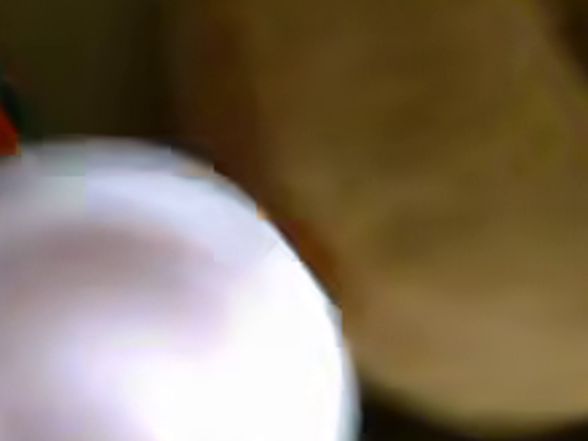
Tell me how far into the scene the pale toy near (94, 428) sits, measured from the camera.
~10.5 cm

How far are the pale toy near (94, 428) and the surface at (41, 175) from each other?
~3.2 cm

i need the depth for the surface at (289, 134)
~12.8 cm

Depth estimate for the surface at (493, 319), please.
~12.9 cm

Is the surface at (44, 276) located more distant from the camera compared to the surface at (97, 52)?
No

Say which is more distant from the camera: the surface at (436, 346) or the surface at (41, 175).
The surface at (436, 346)

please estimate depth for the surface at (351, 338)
~13.6 cm

